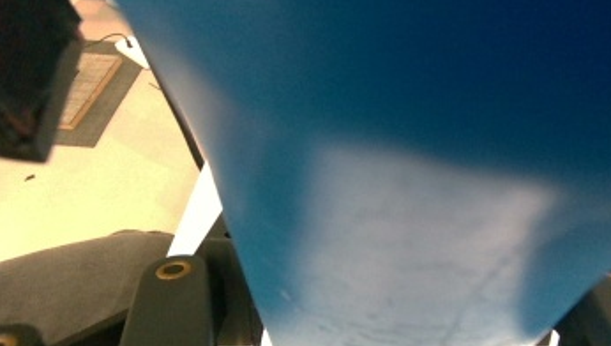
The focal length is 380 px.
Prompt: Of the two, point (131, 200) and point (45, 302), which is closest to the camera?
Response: Point (45, 302)

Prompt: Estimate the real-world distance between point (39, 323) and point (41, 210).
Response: ~92 centimeters

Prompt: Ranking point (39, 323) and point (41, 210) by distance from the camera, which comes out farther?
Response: Point (41, 210)

